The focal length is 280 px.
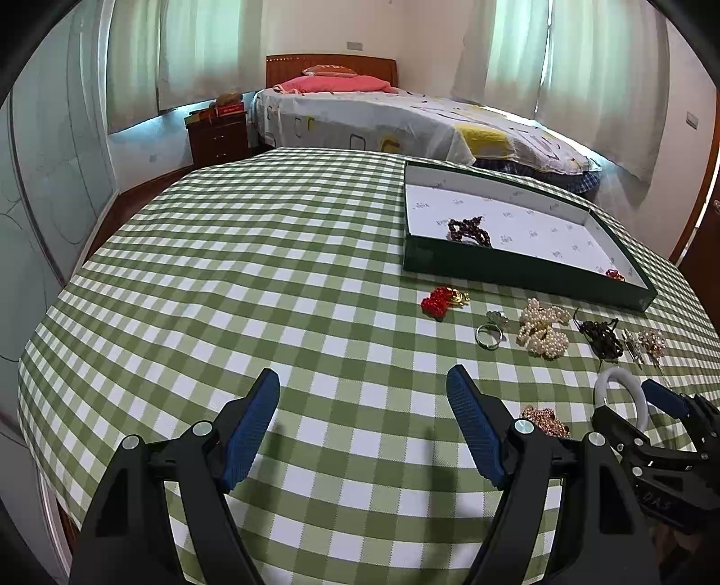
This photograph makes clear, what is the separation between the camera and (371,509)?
0.342 ft

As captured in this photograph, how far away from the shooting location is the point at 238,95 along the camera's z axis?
4.869ft

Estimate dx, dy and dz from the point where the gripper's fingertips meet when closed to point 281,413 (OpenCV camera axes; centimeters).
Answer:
(-4.5, 2.7, 0.8)

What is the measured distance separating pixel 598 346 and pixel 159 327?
1.179 ft

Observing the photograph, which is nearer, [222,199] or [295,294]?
[295,294]

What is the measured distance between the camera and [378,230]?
0.894ft

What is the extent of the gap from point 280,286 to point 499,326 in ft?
0.560

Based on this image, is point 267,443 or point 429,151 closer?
point 267,443

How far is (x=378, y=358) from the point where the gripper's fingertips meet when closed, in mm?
38

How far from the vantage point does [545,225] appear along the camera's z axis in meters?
0.324

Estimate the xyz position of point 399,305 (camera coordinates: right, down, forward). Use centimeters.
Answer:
(2.6, 0.3, 20.1)

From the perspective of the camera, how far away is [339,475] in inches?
4.60

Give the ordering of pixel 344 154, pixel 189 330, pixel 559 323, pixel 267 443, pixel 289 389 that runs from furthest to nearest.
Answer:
pixel 344 154, pixel 559 323, pixel 189 330, pixel 289 389, pixel 267 443

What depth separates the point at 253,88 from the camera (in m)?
1.599

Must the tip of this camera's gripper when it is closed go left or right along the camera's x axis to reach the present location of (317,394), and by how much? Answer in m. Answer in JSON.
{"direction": "left", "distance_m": 0.026}

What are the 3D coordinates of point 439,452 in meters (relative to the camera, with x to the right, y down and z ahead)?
(0.040, 0.080, 0.126)

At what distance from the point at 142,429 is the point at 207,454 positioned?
110mm

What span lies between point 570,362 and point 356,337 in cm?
16.7

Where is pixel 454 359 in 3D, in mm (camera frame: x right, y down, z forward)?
(58, 37, 169)

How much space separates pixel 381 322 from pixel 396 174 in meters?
0.305

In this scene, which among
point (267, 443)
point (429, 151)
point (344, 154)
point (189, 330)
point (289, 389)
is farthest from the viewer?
point (429, 151)

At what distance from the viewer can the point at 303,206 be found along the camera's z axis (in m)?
0.304

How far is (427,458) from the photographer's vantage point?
0.124m

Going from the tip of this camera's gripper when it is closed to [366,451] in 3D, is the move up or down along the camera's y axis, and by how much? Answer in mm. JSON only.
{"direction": "down", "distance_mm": 42}

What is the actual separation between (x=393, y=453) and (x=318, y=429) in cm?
4.1

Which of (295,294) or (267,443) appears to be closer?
(267,443)

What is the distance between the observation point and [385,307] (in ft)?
0.651
